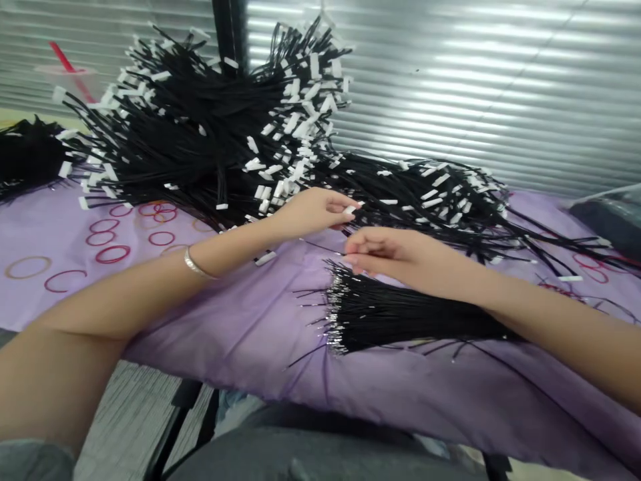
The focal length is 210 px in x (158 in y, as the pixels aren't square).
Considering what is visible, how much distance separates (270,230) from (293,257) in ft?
0.364

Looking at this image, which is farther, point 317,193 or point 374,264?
point 317,193

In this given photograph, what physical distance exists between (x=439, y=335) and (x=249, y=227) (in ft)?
0.891

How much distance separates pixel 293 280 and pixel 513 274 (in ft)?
1.121

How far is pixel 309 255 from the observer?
31.4cm

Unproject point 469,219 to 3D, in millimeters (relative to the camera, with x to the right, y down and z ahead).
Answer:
(279, -53, 453)

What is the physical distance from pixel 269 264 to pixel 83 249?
259mm

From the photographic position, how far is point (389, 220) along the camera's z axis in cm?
40.4

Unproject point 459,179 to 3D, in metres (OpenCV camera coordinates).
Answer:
(0.265, -0.159, 0.459)

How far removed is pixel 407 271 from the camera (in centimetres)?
19.3

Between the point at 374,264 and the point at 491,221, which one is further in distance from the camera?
the point at 491,221

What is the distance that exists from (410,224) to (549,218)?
0.323 meters

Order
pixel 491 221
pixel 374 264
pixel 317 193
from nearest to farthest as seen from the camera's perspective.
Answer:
pixel 374 264 < pixel 317 193 < pixel 491 221

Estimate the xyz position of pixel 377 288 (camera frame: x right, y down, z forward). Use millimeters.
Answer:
(71, 82, 285)

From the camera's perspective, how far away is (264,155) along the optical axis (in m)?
0.324

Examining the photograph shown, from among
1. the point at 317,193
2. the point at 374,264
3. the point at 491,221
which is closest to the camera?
the point at 374,264

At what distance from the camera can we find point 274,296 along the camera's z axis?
10.00 inches

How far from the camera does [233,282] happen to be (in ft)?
0.836

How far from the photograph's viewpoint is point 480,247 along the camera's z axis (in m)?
0.403

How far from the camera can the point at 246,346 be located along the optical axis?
8.23 inches

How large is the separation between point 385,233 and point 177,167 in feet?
1.101

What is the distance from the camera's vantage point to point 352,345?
235 millimetres
